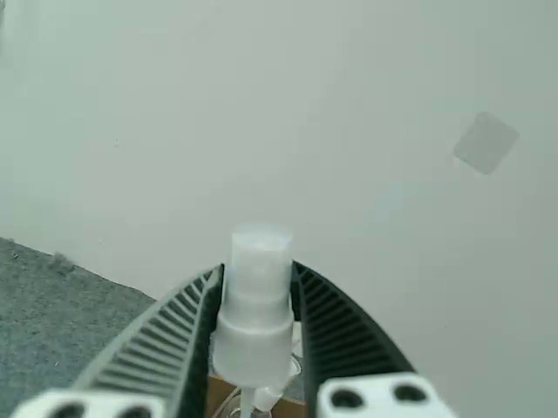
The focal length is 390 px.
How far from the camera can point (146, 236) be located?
538 millimetres

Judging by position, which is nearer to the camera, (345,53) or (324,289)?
(324,289)

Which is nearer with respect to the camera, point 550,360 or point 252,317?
point 252,317

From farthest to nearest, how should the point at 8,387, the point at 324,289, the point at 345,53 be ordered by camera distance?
1. the point at 345,53
2. the point at 8,387
3. the point at 324,289

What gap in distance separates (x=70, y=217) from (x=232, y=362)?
18.98 inches

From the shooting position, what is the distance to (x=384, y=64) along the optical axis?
439 mm

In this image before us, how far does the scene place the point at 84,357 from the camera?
1.177ft

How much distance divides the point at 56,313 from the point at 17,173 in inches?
9.54

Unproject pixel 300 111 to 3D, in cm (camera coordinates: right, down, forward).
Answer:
(2.6, -11.7, 46.0)

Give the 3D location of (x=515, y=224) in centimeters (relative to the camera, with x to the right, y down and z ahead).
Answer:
(29.3, 1.5, 48.7)

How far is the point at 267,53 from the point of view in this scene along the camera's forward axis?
44.4 centimetres

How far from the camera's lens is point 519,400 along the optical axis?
57.2cm

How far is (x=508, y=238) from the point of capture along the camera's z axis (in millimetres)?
494

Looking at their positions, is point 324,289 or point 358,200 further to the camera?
point 358,200

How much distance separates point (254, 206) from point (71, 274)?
0.222m

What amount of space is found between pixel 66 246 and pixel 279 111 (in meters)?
0.301

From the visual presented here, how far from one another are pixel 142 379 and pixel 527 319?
1.929 feet

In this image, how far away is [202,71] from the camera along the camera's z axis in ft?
1.497

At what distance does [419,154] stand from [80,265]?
0.416 meters

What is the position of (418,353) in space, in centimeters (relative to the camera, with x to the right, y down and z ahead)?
(20.1, 20.2, 56.3)

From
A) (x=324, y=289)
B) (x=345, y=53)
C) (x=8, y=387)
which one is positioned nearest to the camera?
(x=324, y=289)

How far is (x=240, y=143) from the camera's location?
478 mm

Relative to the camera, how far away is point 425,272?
20.42 inches
